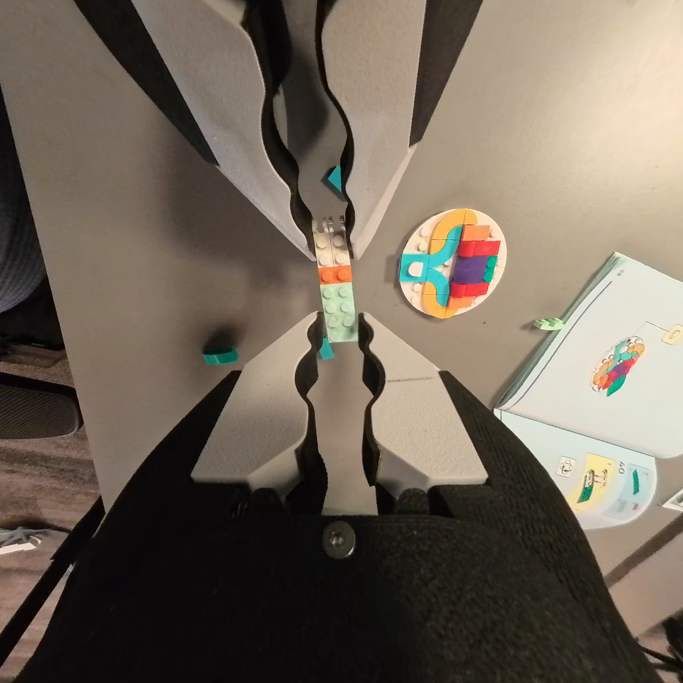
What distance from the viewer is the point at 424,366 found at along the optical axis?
3.83 inches

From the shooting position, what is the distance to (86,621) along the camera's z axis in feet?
0.145

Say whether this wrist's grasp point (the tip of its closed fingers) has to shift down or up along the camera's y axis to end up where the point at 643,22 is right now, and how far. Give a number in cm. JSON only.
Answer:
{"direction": "up", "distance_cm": 12.8}

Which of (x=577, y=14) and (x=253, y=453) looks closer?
(x=253, y=453)

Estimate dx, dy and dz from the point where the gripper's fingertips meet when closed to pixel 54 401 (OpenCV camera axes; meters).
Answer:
(-0.315, 0.080, 0.162)

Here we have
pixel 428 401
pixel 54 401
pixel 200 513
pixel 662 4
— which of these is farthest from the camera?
pixel 54 401

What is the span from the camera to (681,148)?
0.492ft

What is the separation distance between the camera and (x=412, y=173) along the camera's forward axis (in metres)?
0.152

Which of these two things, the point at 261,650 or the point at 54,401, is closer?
the point at 261,650

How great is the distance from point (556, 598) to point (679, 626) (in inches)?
91.94

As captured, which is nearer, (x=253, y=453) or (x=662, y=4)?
(x=253, y=453)

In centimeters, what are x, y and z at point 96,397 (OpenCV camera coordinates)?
(-18.1, 4.1, 21.2)

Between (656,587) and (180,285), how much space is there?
663 mm

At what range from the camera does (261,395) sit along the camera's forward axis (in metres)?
0.086

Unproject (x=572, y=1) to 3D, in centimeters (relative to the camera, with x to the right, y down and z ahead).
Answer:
(9.9, -14.7, 12.3)

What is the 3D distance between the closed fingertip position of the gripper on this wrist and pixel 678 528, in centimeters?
46.4

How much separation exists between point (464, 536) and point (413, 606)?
0.047ft

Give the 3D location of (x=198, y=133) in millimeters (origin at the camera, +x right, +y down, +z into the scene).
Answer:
(-45, -65, 89)

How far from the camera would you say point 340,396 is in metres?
0.219

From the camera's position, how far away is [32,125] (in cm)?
13.7

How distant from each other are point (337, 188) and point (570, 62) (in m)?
0.120

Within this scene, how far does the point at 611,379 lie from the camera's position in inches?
8.33

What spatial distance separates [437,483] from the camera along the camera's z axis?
63 mm

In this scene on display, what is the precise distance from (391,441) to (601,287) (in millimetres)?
195

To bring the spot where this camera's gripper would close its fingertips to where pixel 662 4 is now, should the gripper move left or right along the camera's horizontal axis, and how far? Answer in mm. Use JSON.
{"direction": "right", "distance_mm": 140}

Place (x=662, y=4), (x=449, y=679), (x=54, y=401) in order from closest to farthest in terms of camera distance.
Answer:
(x=449, y=679) → (x=662, y=4) → (x=54, y=401)

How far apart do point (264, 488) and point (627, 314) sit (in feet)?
0.815
